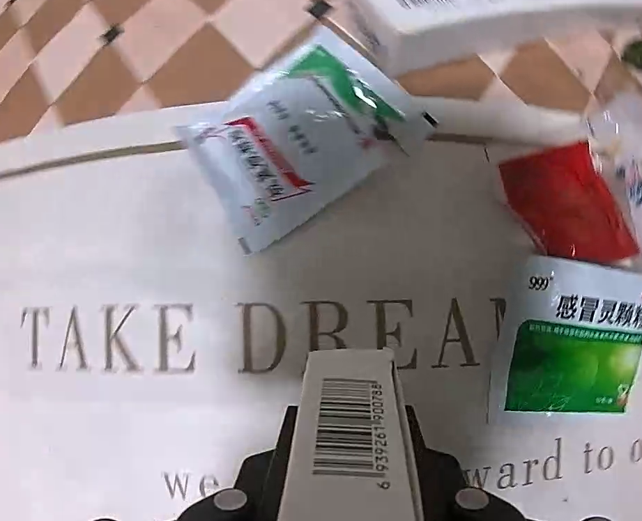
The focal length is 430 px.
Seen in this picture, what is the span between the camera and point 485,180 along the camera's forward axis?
0.179m

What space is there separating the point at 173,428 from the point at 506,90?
220 mm

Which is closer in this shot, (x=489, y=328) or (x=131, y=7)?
(x=489, y=328)

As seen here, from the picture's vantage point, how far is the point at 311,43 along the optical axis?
0.640ft

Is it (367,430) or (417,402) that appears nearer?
(367,430)

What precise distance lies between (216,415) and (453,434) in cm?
9.7

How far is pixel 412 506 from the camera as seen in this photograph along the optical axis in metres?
0.064

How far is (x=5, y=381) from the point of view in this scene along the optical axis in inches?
6.42

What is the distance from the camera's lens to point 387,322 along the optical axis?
6.56 inches

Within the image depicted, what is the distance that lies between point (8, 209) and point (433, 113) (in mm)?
221

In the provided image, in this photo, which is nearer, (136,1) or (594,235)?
(594,235)

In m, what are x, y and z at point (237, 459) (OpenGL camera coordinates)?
(-0.035, -0.079, -0.156)

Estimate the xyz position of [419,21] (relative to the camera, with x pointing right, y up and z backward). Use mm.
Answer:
(40, 103, -159)

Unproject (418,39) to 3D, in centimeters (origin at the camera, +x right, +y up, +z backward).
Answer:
(4.1, 9.8, -16.6)

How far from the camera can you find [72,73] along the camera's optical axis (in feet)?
0.652

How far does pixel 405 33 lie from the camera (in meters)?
0.159

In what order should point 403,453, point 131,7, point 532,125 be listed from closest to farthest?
point 403,453 < point 532,125 < point 131,7

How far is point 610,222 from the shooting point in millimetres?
172

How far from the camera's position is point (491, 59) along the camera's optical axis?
19.4cm

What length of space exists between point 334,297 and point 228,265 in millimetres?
45

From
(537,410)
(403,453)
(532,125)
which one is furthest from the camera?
(532,125)

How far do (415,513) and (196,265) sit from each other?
0.446 ft

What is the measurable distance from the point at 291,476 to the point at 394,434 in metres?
0.025
